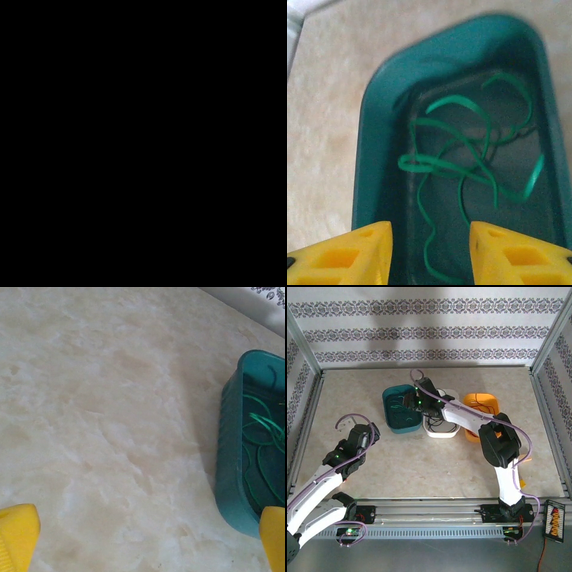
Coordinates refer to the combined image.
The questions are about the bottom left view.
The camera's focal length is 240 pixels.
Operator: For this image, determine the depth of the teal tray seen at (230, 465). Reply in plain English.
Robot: Roughly 24.4 centimetres.
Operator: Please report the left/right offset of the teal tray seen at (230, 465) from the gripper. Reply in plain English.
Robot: Maybe 8.3 centimetres right.
